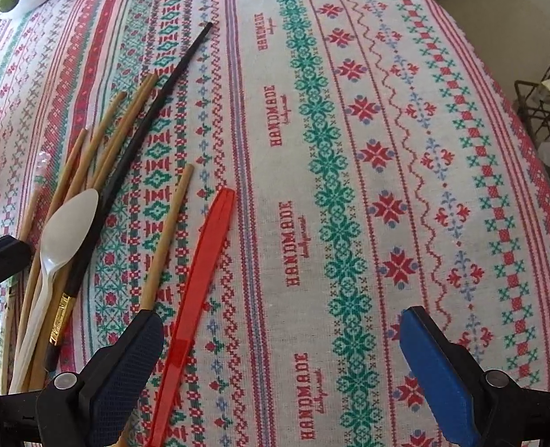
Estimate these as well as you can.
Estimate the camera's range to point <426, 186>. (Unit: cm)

15.0 centimetres from the camera.

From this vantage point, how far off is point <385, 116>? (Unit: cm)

It's 16.4 centimetres away.

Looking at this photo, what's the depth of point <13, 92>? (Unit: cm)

22.5 centimetres.

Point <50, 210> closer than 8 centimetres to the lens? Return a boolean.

false

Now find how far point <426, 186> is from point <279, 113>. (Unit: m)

~0.087 metres

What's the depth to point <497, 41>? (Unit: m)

I'd estimate 0.509 metres.

